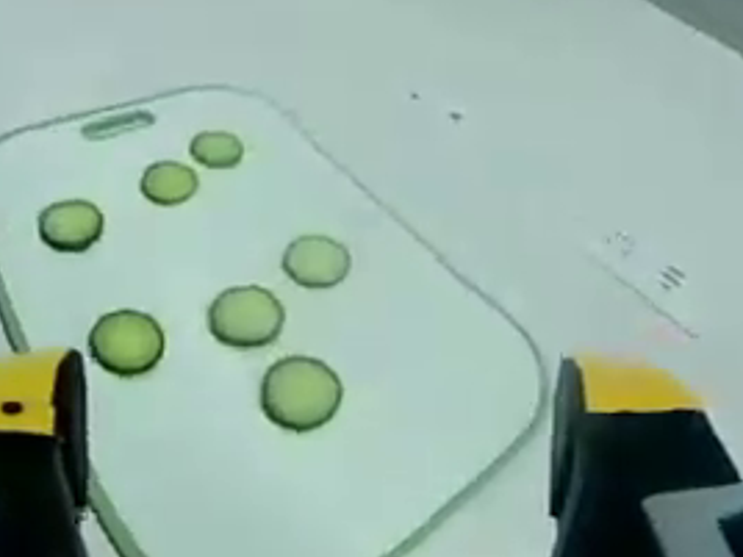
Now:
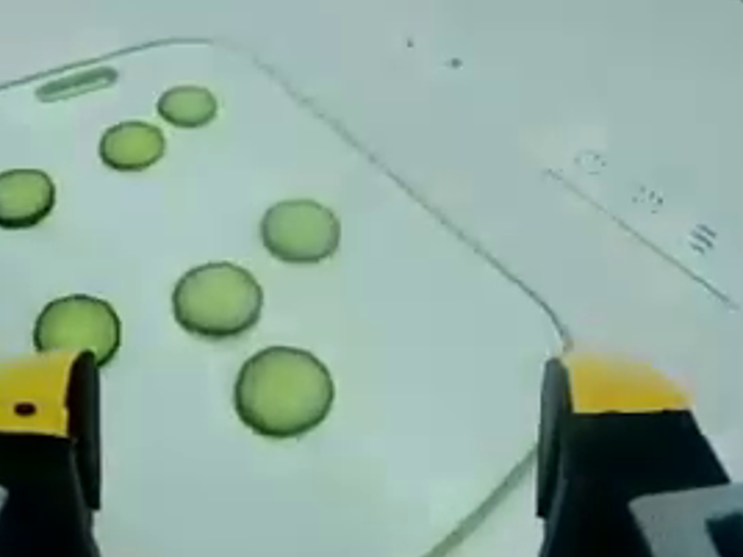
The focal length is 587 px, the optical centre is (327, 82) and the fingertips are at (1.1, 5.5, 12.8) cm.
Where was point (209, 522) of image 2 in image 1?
[236, 497]
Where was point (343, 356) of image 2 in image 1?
[351, 365]
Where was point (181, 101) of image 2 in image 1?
[211, 144]
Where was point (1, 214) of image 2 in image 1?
[54, 239]
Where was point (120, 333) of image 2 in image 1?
[163, 343]
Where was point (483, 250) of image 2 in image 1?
[473, 283]
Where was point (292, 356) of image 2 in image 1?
[308, 364]
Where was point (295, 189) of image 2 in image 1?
[312, 226]
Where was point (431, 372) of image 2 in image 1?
[426, 381]
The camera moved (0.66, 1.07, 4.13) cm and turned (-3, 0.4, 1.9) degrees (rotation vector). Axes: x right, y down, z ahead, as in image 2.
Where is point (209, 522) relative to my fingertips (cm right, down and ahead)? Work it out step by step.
In image 1: (236, 497)
Lens distortion: significant, but it mostly cancels in the depth
With the camera's turn undone = (236, 497) rotated by (3, -0.4, -1.9) degrees = (248, 456)
Shift in y = 456 - 522 = -66 px
Pixels from centre = 456 - 82 = 374 px
Depth = (focal length × move down - pixels from centre × move ahead) / shift = (587 × 1.07 - 374 × 4.13) / (-66) = (628.09 - 1544.62) / (-66) = -916.53 / (-66) = 13.9 cm
Right of the camera ≈ -3.6 cm
Down from the camera ≈ 13.5 cm
From the fingertips = (right, down, depth) - fingertips = (-3.6, 13.5, 13.9) - (1.1, 5.5, 12.8) = (-4.7, 8.0, 1.1) cm
Between the fingers? no
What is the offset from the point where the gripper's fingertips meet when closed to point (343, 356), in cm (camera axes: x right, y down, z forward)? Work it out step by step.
In image 1: (351, 365)
Lens distortion: too large to triangulate
Depth by eye ≈ 19.2 cm
Right of the camera ≈ 0.6 cm
Down from the camera ≈ 9.7 cm
From the fingertips = (right, down, depth) - fingertips = (0.6, 9.7, 19.2) - (1.1, 5.5, 12.8) = (-0.5, 4.2, 6.4) cm
Between the fingers? no
